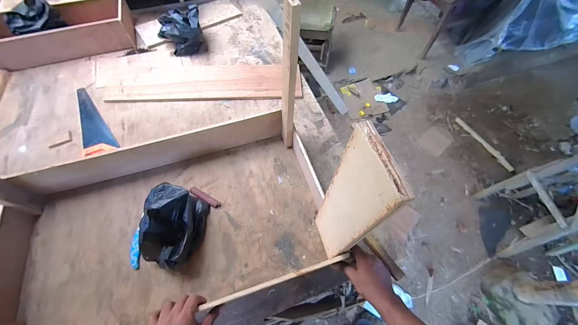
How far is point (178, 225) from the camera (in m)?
0.581
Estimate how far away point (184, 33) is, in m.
0.949
